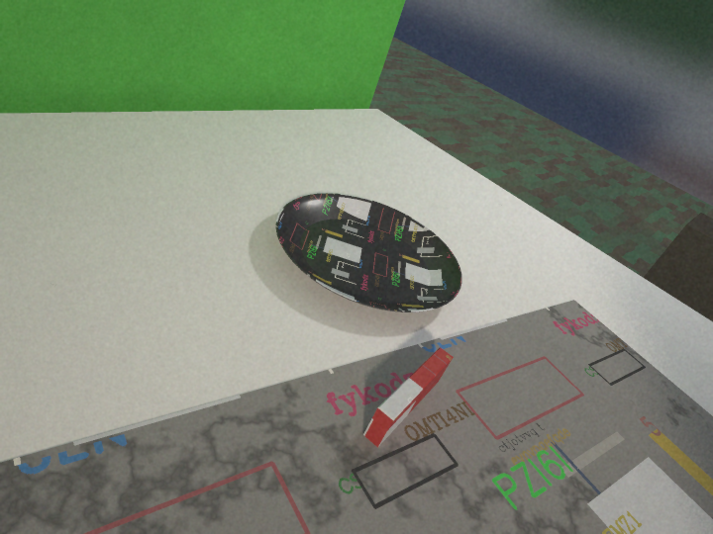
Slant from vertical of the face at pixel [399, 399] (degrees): 90
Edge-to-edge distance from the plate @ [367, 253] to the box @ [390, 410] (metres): 0.049
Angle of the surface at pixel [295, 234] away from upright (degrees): 65
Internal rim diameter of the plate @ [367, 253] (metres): 0.187
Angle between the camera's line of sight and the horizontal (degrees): 33
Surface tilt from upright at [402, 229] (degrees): 63
